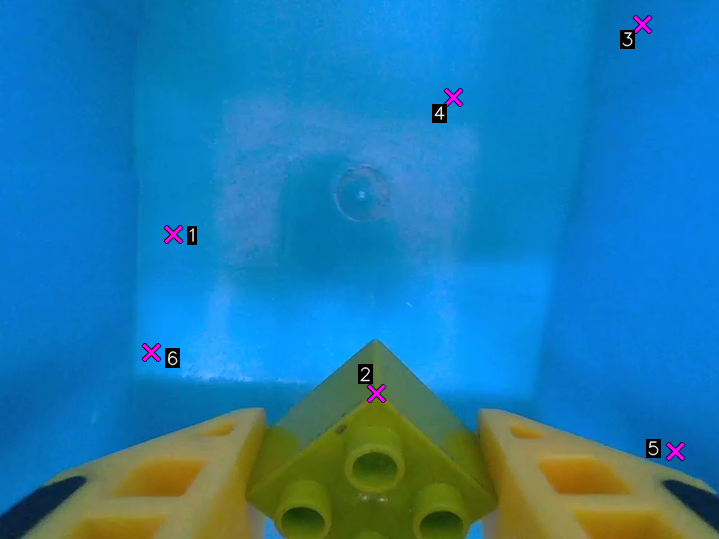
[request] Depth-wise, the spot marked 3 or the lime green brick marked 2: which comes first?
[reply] lime green brick marked 2
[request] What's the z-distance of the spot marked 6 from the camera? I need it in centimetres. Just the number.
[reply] 13
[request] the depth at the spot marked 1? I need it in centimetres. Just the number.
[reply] 12
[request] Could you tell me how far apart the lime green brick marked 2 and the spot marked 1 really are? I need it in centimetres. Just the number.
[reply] 8
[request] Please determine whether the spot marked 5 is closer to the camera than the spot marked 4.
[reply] yes
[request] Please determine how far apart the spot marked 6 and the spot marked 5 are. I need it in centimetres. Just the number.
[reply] 13
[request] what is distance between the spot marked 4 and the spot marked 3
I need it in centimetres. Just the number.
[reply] 5
